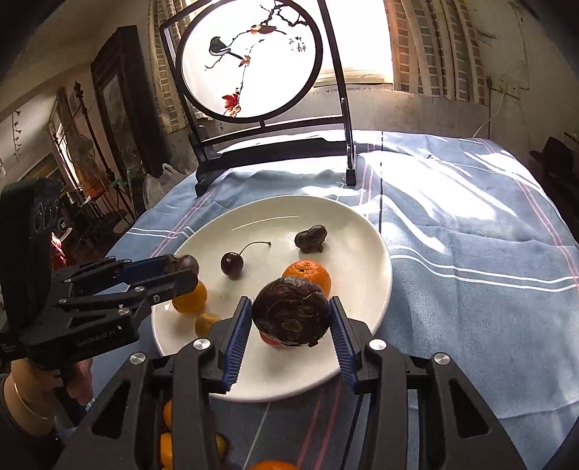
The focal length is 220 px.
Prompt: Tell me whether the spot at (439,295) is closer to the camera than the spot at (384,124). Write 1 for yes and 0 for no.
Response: 1

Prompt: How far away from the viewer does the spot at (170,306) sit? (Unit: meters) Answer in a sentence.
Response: The camera sees the spot at (170,306) at a depth of 0.220 meters.

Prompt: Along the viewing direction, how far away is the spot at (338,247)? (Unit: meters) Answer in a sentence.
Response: The spot at (338,247) has a depth from the camera of 0.246 meters.

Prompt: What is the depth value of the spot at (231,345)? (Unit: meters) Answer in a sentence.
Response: The distance from the camera to the spot at (231,345) comes out to 0.080 meters.

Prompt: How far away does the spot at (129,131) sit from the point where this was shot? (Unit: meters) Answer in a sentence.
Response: The scene depth at the spot at (129,131) is 1.131 meters.

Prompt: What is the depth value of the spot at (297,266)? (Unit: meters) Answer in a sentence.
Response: Along the camera's viewing axis, the spot at (297,266) is 0.194 meters out.

